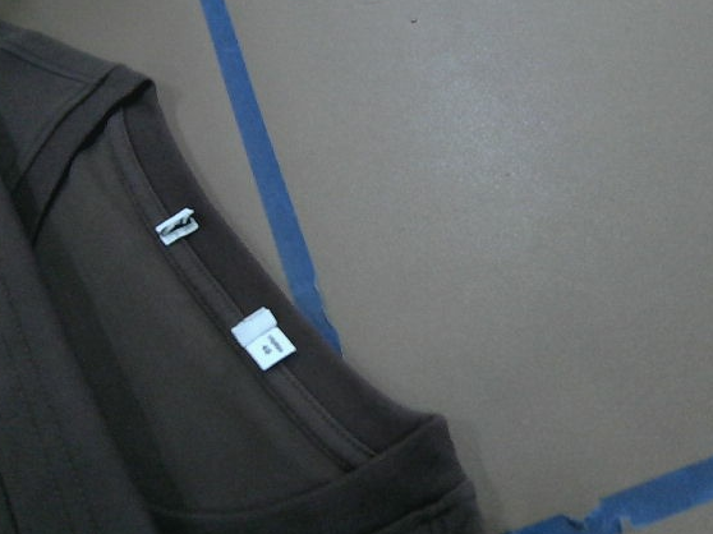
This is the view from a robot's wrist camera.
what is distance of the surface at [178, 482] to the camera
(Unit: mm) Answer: 180 millimetres, roughly.
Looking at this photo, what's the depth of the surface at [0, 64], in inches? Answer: I'd say 10.1 inches.
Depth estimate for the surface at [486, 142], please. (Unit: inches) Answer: Close to 8.3 inches.
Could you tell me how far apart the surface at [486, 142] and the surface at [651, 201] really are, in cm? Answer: About 5.8 centimetres apart.
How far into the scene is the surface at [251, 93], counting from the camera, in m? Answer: Close to 0.232 metres.
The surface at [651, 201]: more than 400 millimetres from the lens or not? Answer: No
